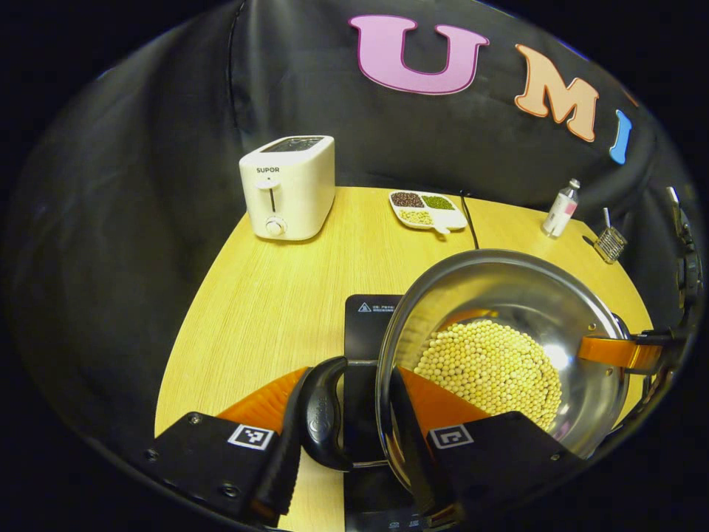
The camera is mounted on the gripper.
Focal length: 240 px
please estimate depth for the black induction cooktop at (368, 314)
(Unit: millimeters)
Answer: about 241 mm
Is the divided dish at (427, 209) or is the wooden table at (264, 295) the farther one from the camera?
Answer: the divided dish
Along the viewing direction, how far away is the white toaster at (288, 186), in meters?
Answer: about 0.312 m
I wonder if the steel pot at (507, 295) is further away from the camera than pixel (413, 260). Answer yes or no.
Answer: no
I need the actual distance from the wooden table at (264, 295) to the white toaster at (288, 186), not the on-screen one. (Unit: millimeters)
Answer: about 179 mm
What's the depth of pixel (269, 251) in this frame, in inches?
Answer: about 14.9 in
